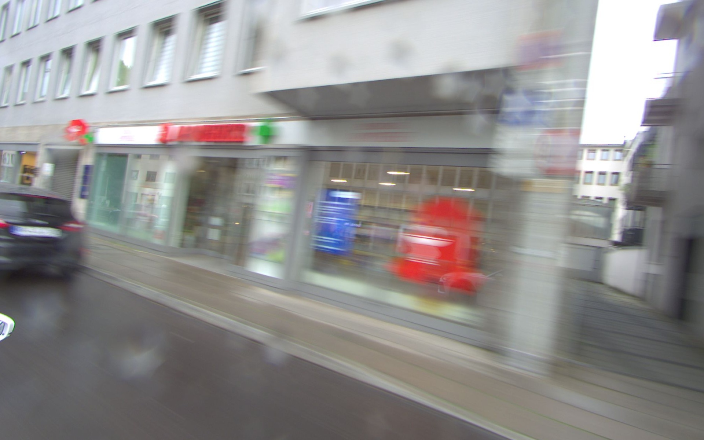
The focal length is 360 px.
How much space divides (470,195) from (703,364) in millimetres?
6450

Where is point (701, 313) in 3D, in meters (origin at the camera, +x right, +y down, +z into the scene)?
(7.83, 1.81, 8.13)

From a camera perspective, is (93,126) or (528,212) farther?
(93,126)

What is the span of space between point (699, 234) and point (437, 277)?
725 centimetres

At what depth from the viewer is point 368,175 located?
10.5 metres

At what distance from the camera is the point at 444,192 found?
11535 millimetres

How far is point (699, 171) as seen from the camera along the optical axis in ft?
31.7

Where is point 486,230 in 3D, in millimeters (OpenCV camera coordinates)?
(4192, 23, 11470)

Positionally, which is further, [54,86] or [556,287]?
[54,86]

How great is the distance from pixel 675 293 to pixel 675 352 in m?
4.96

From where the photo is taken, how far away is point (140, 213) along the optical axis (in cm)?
1063

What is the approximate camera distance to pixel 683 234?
1023 centimetres

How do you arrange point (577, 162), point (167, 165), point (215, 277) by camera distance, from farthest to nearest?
point (167, 165)
point (215, 277)
point (577, 162)

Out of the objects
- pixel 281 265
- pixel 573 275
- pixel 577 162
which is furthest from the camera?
pixel 281 265

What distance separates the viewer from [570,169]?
15.1ft

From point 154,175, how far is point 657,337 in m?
14.4

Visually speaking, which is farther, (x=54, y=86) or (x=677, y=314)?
(x=54, y=86)

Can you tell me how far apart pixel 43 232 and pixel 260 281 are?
3517mm

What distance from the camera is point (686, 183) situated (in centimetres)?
1083

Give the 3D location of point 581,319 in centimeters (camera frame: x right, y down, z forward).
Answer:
(561, 211, 890)

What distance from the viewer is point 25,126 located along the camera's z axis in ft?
49.8

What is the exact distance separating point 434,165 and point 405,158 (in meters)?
0.53

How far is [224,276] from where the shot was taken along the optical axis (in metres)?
8.02
